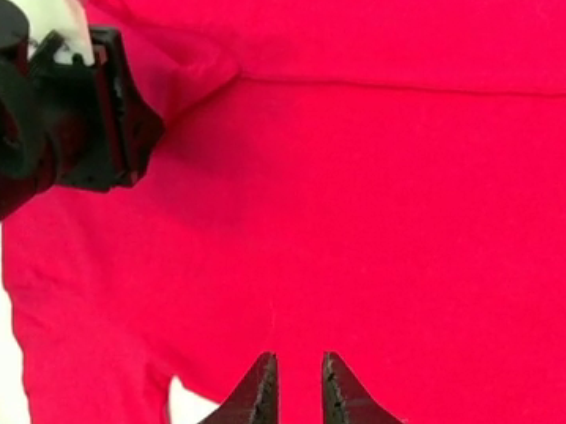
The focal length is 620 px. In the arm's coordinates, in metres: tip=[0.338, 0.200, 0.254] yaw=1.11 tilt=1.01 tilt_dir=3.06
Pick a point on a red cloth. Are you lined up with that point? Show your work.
Red cloth: pixel (478, 155)
Spot straight below the gripper: (521, 317)
Error right in the picture ≈ -0.023 m
Error up in the picture ≈ 0.096 m
Picture right, in the arm's axes = (cos(yaw), sin(yaw)) = (cos(1.11), sin(1.11)) = (0.445, 0.896)
Picture up, in the arm's axes = (-sin(yaw), cos(yaw)) = (-0.896, 0.445)
Move = error right × picture right + error up × picture up = -0.023 × (0.445, 0.896) + 0.096 × (-0.896, 0.445) = (-0.096, 0.022) m
Target = tip + move = (0.338, 0.200) + (-0.096, 0.022) = (0.242, 0.222) m
Distance to move = √((-0.096)² + 0.022²) = 0.098 m
Lined up (within 0.02 m)? 0.098 ≥ 0.02, so no
